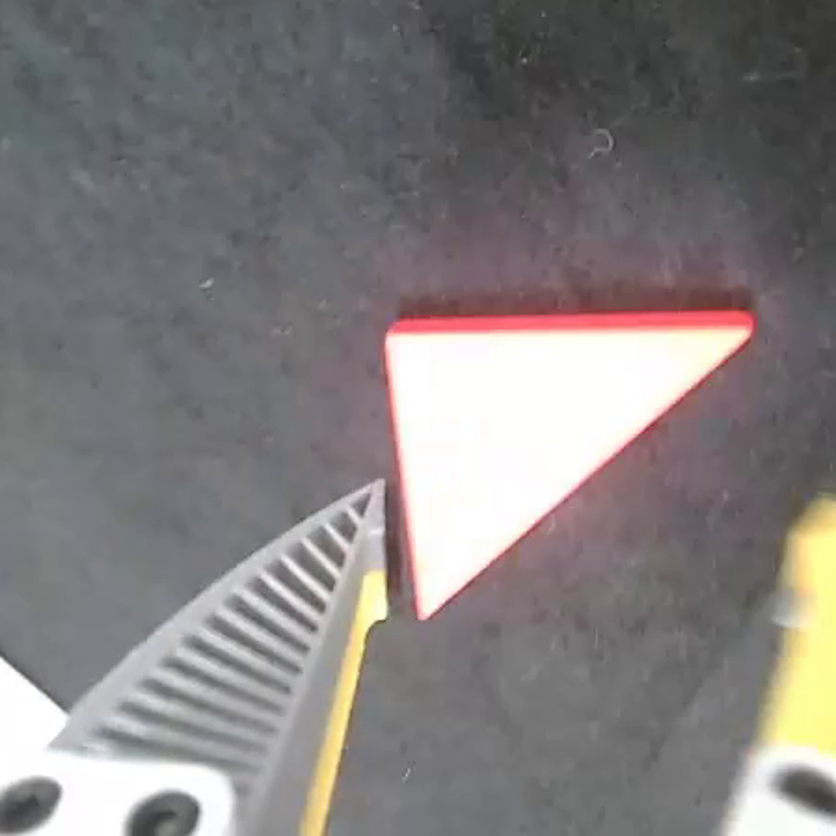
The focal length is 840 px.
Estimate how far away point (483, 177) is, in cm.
16.4
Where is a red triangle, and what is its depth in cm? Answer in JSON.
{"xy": [516, 418], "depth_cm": 17.2}
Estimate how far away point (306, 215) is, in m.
0.175
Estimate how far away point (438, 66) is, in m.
0.158
